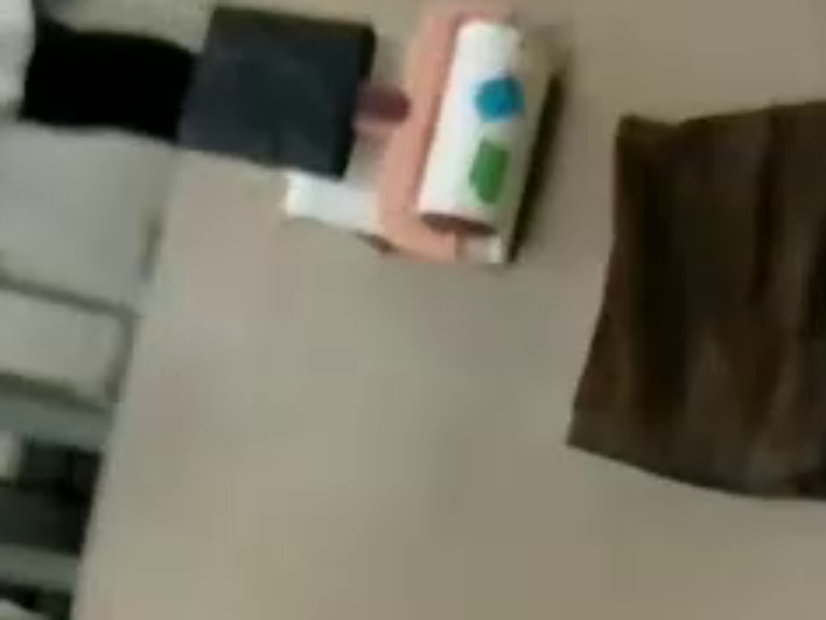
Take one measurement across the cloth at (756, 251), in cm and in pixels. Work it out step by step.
Actual size ~ 16.1 cm
Edge pixels: (717, 489), (780, 105)
Apparent size = sqrt((780 - 717)**2 + (489 - 105)**2) = 389 px
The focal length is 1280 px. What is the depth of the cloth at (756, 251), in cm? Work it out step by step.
Distance from the camera = focal length * actual size / apparent size = 1280 * 16.1 / 389 = 53.0 cm
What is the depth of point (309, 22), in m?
0.608
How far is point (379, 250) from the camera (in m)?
0.732
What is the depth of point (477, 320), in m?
0.655
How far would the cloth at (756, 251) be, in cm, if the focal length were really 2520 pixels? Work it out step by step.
Distance from the camera = focal length * actual size / apparent size = 2520 * 16.1 / 389 = 104.3 cm
